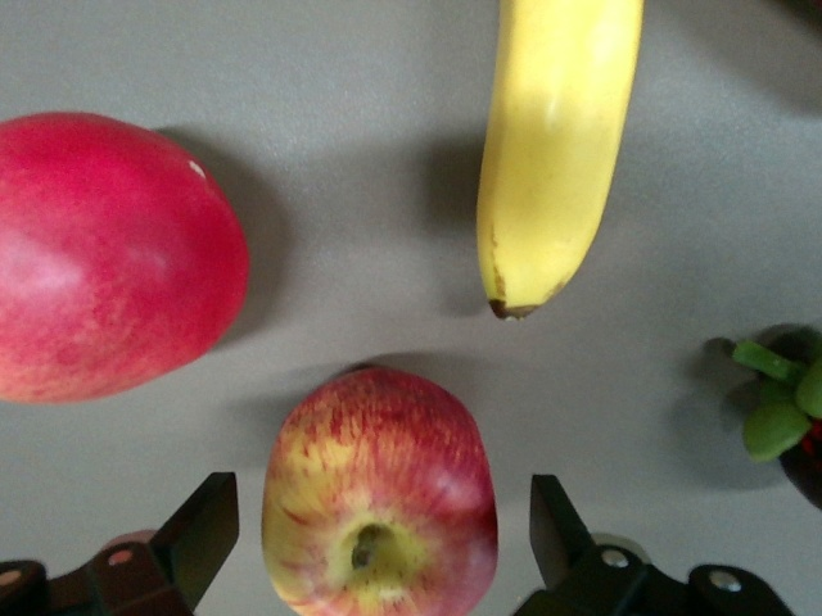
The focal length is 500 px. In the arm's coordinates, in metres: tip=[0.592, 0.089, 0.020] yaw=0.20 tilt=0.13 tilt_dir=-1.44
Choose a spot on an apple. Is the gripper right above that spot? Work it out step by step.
Apple: at (380, 494)
Spot straight below the gripper: (383, 501)
Offset right in the image ≈ 0.003 m
Offset up in the image ≈ 0.026 m
Image right, in the arm's axes = (cos(yaw), sin(yaw)) = (cos(0.20), sin(0.20)) = (0.980, 0.199)
Image up, in the arm's axes = (-sin(yaw), cos(yaw)) = (-0.199, 0.980)
Move = offset right × image right + offset up × image up = 0.003 × (0.980, 0.199) + 0.026 × (-0.199, 0.980) = (-0.002, 0.026) m
New position = tip + move = (0.592, 0.089) + (-0.002, 0.026) = (0.590, 0.115) m
Distance to move = √((-0.002)² + 0.026²) = 0.026 m
Lined up (within 0.02 m)? 0.026 ≥ 0.02, so no
